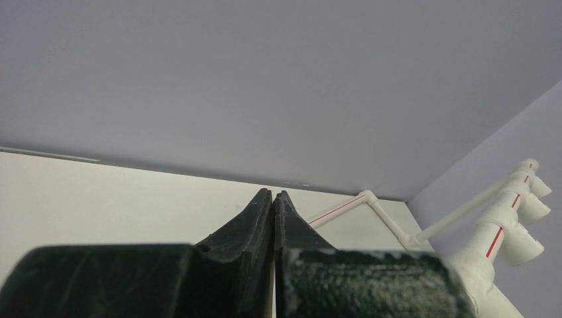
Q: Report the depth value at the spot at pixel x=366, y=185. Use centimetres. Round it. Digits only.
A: 89
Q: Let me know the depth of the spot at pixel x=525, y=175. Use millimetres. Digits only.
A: 489
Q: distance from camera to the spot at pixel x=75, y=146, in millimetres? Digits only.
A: 522
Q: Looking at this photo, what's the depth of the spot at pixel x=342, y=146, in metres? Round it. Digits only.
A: 0.72
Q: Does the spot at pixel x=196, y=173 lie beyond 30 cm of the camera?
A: Yes
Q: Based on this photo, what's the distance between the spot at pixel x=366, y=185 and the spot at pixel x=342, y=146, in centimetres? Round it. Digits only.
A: 23
